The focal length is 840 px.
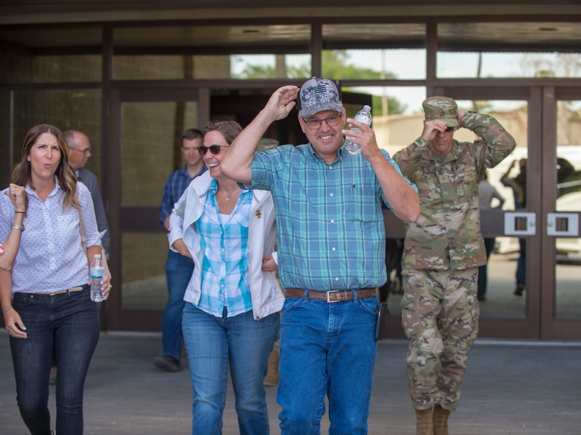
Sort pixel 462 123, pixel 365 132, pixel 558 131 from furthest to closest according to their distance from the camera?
1. pixel 558 131
2. pixel 462 123
3. pixel 365 132

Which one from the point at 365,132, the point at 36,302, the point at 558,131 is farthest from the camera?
the point at 558,131

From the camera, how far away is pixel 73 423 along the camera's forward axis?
14.4 feet

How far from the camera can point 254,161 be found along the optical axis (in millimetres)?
3964

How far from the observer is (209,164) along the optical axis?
4.43m

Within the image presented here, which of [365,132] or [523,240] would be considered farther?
[523,240]

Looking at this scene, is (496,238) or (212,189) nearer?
(212,189)

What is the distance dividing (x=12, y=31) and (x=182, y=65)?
1964mm

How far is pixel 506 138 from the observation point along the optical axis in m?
5.16

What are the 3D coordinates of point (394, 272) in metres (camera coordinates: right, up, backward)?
(1.10, -0.58, -8.89)

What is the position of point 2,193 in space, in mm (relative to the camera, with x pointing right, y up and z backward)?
(-1528, 130, -4476)

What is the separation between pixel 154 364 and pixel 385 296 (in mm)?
2735

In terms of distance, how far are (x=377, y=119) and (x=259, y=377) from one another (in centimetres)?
462

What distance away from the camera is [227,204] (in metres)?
4.42

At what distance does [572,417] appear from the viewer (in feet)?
18.7

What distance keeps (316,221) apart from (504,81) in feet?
16.5

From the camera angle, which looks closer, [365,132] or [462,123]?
[365,132]

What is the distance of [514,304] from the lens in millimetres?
8423

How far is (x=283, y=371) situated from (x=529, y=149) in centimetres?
522

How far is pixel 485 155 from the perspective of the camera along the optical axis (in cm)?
524

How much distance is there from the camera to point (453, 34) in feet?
27.5

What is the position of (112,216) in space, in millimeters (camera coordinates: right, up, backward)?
(-1867, 10, -8854)

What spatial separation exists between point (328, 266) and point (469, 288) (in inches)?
63.2
